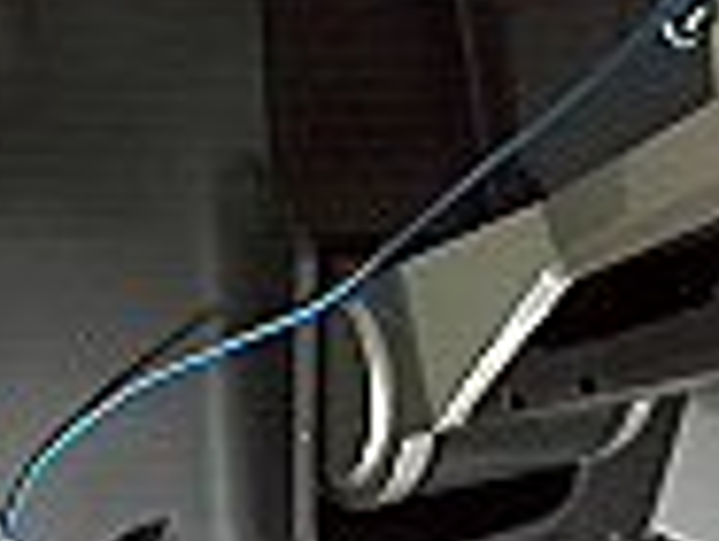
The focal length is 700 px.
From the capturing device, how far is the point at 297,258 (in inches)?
13.99

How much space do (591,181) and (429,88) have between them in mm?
260

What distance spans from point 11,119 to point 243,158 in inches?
4.74

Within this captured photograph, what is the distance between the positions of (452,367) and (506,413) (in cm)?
4.8

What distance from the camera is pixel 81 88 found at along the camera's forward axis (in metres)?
0.346

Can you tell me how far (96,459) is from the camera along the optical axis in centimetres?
33.6

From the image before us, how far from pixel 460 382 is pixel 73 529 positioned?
0.198 meters

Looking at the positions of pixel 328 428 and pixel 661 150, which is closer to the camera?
pixel 661 150

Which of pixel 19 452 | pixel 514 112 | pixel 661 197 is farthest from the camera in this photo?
pixel 514 112

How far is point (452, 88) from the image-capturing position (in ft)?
1.694

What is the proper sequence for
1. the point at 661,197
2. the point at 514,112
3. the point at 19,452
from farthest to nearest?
1. the point at 514,112
2. the point at 19,452
3. the point at 661,197

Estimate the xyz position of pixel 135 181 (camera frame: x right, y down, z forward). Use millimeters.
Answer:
(-116, -46, 353)

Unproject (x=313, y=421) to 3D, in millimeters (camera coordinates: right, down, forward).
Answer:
(-24, 76, 353)

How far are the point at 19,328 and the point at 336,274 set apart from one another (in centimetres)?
15.9

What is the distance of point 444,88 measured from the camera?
51.2cm

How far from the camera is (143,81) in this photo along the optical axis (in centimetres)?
36.0

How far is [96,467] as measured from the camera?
1.102 feet

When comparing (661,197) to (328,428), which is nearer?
(661,197)

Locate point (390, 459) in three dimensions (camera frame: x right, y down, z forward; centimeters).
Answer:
(1.4, 8.9, 33.4)

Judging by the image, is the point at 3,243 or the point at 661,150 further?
the point at 3,243

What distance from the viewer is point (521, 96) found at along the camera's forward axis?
50.7cm

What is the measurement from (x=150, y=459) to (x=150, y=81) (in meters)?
0.198

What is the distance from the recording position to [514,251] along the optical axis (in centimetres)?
30.1
